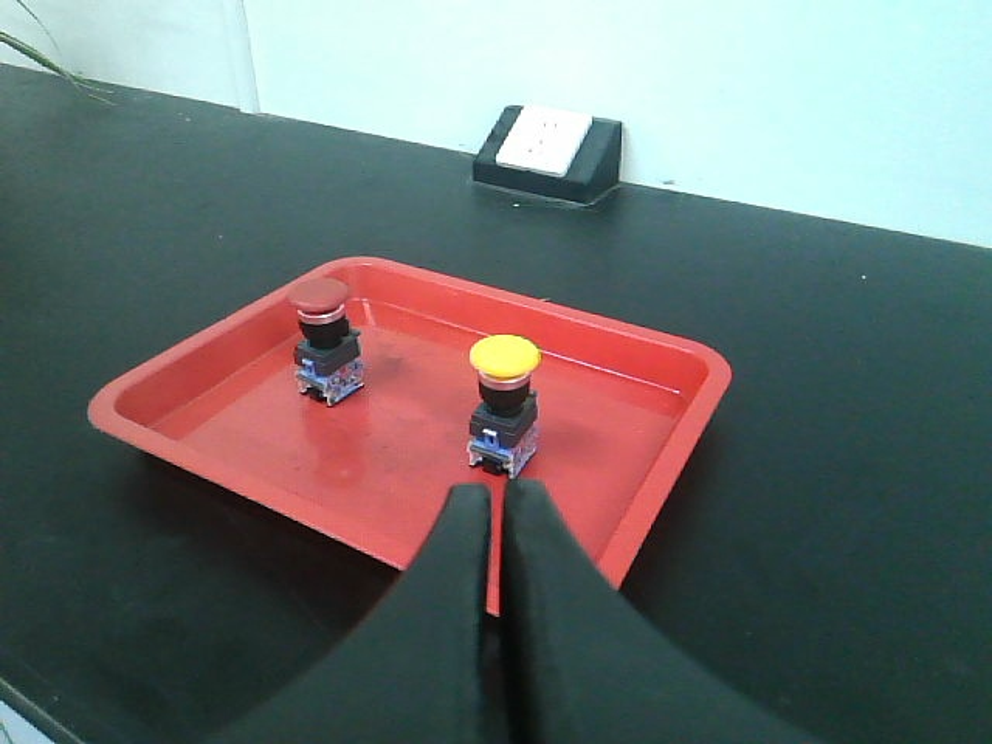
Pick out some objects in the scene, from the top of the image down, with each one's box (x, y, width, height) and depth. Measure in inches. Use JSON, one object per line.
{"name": "white power outlet", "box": [494, 105, 98, 72], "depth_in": 33.6}
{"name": "red plastic tray", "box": [88, 257, 642, 355], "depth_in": 20.0}
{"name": "red push button", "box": [288, 277, 61, 38], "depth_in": 18.7}
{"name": "yellow push button", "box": [470, 335, 71, 45], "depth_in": 16.4}

